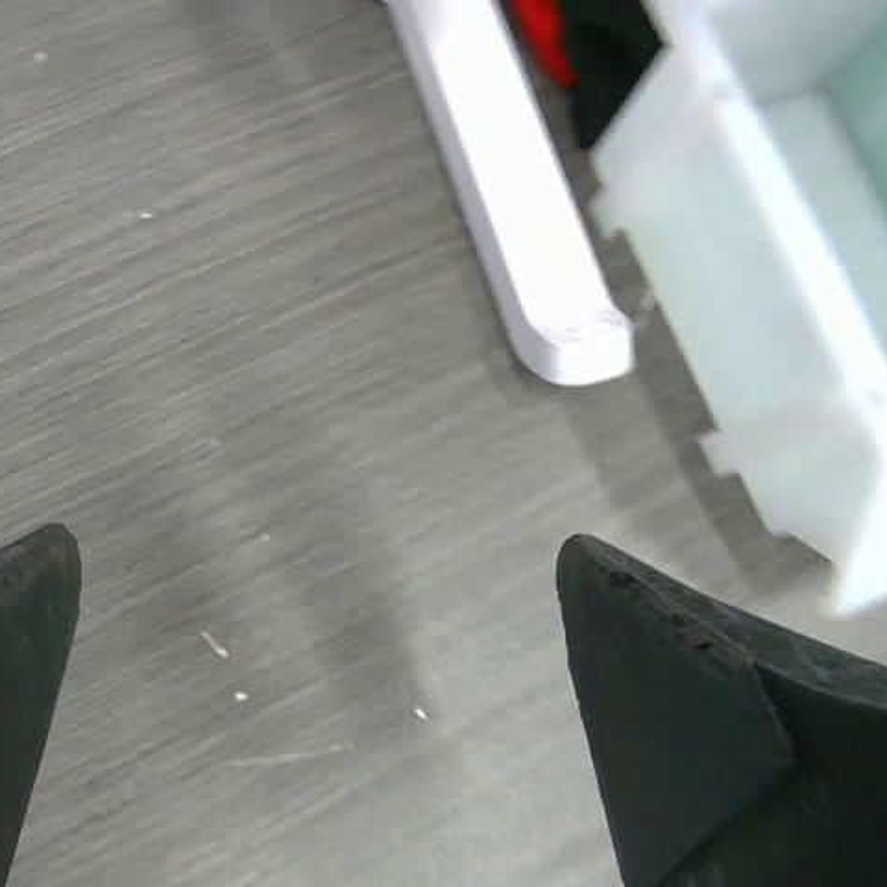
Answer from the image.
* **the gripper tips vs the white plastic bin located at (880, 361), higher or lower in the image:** Lower.
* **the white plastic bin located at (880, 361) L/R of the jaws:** Right.
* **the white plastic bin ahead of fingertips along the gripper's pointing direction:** 2.3 inches.
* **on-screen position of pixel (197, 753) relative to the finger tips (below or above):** Below.
